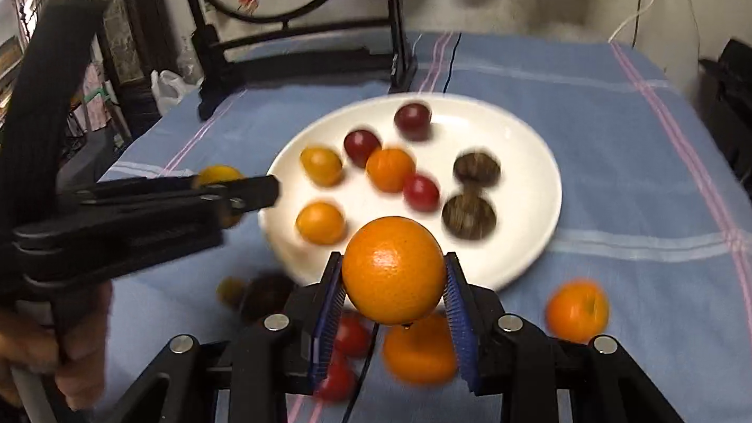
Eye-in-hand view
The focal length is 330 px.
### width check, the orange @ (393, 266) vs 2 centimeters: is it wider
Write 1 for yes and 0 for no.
1

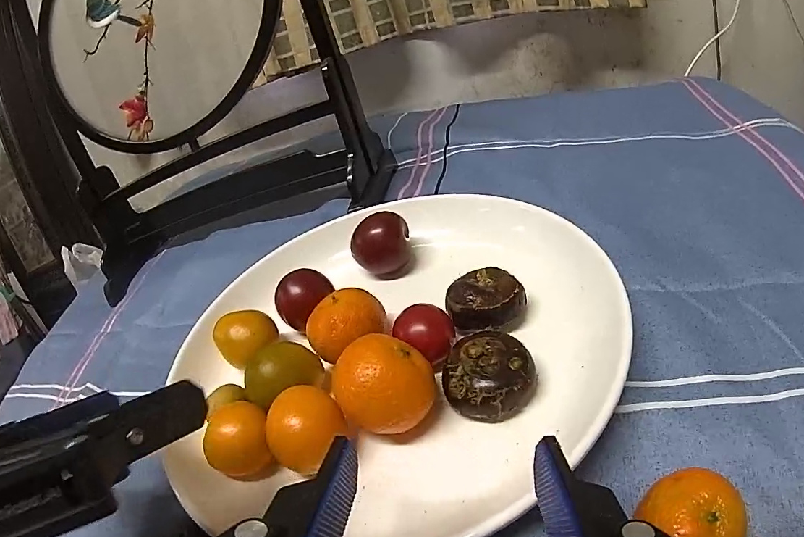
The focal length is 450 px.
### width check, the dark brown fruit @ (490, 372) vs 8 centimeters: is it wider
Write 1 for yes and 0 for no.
0

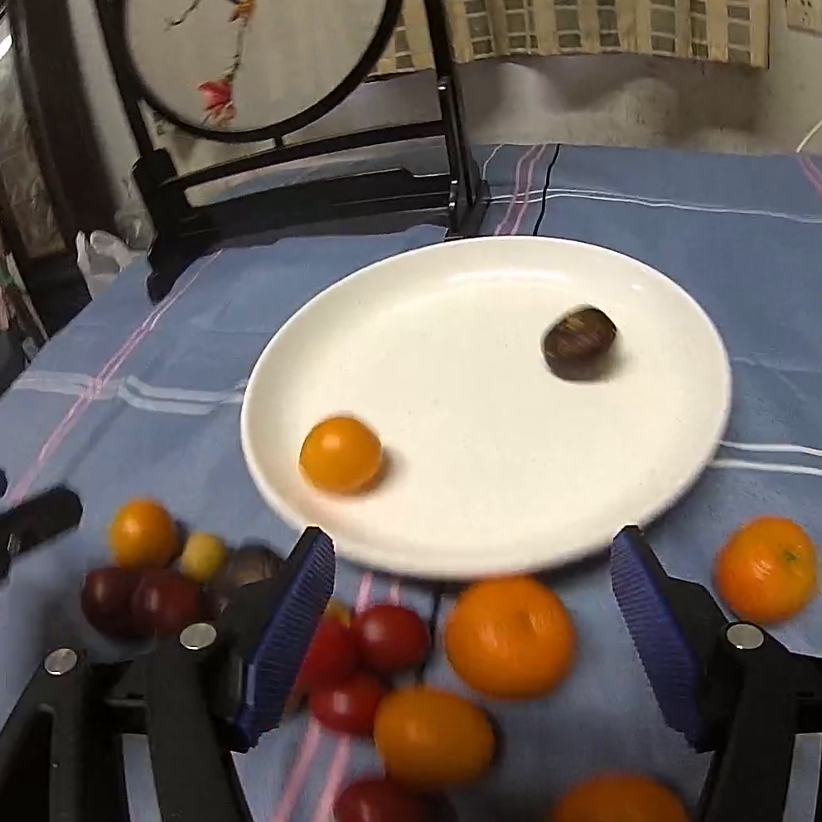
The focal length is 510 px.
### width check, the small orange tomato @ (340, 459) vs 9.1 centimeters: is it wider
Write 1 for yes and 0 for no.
0

